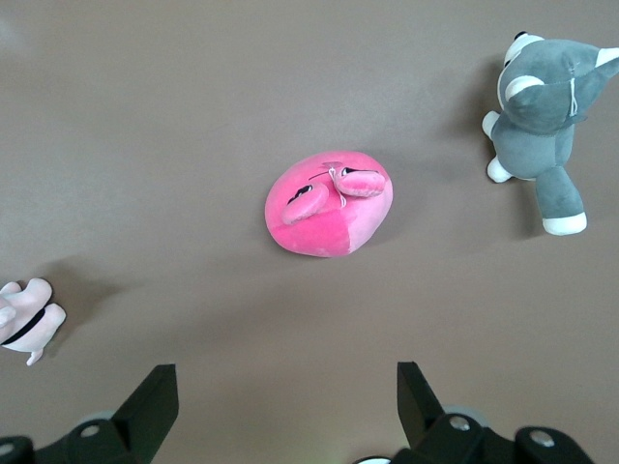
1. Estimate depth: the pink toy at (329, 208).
46.1 cm
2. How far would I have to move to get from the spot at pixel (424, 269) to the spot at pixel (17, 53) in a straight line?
74.3 cm
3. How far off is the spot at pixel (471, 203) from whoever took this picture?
61.0 cm
